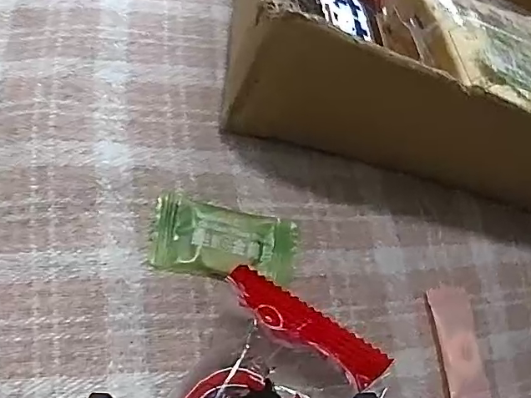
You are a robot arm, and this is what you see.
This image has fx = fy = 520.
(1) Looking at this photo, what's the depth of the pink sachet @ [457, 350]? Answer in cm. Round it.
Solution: Around 18 centimetres.
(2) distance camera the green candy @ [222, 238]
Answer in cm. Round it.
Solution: Around 17 centimetres.
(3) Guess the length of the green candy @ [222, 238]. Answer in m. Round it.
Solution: Around 0.05 metres.
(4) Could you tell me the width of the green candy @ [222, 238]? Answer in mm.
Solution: Around 24 millimetres.
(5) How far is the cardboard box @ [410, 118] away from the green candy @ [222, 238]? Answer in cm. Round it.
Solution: Around 7 centimetres.
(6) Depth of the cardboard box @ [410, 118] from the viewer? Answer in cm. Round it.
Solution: Around 16 centimetres.
